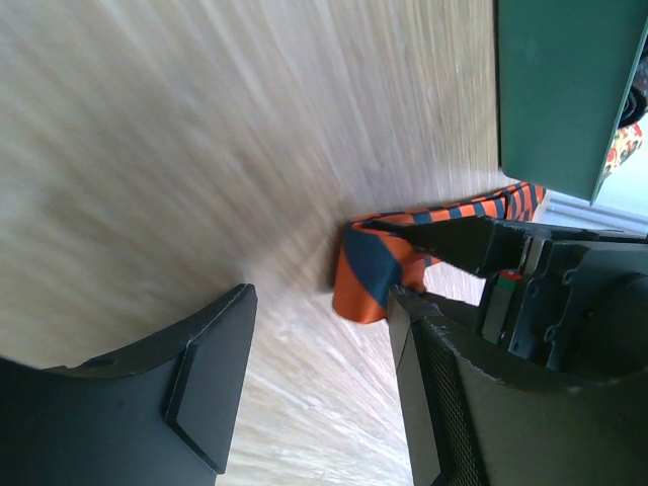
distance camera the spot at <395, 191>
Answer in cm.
Approximately 22.3 cm.
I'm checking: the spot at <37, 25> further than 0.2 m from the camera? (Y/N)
N.
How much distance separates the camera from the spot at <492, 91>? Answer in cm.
Approximately 29.6 cm.
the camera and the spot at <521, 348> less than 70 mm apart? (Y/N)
N.
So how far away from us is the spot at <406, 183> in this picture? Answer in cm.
Approximately 23.0 cm.
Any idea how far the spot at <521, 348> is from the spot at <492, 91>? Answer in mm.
Approximately 226 mm.
